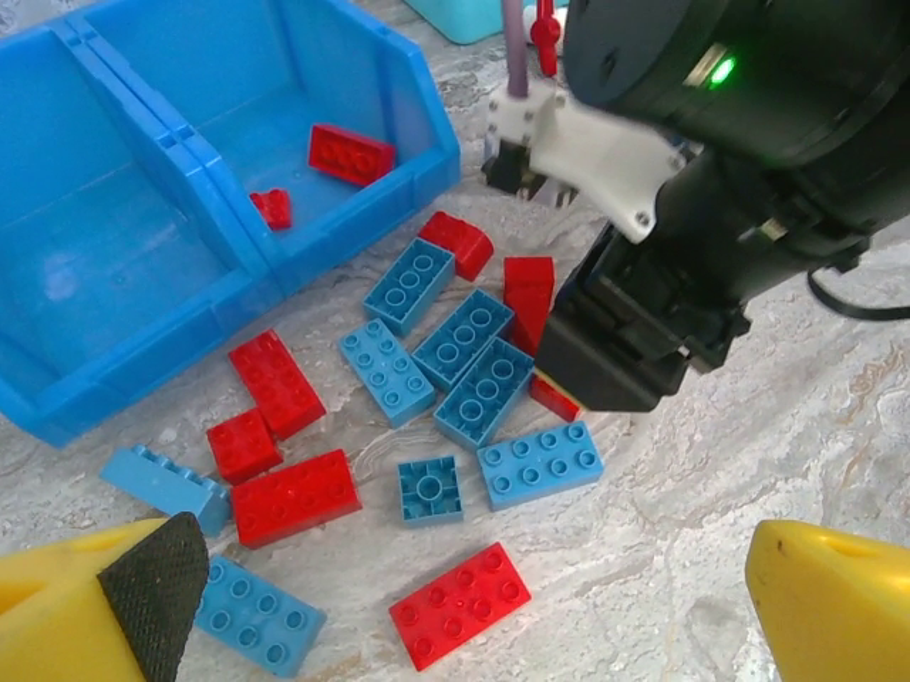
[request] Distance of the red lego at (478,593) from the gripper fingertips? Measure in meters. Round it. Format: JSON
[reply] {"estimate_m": 0.20}
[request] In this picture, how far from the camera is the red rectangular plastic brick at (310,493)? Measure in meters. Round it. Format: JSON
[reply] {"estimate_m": 0.30}
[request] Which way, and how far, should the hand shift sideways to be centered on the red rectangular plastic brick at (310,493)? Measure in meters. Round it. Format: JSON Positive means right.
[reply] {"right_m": -0.08}
